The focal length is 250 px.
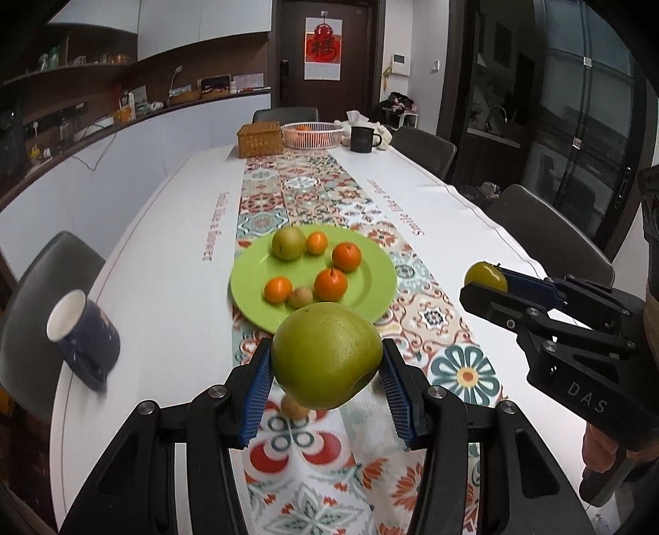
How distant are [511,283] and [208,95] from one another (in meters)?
2.10

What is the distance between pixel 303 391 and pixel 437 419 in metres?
0.05

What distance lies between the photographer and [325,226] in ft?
1.34

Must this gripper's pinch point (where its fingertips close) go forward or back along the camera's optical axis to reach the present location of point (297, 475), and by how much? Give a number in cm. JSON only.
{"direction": "forward", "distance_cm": 3.9}

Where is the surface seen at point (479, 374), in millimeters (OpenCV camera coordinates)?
(177, 109, 240)

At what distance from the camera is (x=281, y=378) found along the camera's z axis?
9.4 centimetres

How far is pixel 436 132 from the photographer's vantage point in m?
1.60

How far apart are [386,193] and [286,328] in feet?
1.82

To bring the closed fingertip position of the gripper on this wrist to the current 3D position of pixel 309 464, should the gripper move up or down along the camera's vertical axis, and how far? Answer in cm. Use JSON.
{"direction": "down", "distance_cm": 12.6}

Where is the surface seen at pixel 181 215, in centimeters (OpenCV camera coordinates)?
(-32.4, -14.2, 48.5)

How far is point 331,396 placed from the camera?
90mm

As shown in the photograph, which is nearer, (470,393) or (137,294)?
(470,393)

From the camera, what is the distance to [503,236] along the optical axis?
465mm

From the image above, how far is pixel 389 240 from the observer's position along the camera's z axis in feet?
1.39

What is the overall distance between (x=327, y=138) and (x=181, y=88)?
1594 mm

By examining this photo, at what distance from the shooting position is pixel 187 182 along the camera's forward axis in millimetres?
641

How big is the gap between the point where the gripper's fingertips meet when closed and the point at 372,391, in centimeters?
13.6

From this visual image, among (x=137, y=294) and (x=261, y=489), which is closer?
(x=261, y=489)

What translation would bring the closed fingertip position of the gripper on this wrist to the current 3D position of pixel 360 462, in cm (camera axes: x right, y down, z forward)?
(3.0, 12.7, 4.9)

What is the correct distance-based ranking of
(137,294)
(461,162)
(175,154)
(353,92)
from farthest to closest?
(353,92) > (461,162) > (175,154) > (137,294)

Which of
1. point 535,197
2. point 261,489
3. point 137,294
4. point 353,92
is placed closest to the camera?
point 261,489

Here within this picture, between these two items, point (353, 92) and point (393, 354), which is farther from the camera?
point (353, 92)

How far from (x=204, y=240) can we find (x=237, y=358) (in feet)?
0.83

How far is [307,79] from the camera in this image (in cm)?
173.1

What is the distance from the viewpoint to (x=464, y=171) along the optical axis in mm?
1847

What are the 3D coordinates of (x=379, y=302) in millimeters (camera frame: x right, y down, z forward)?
(63, 27, 296)

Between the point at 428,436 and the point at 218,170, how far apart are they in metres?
0.84
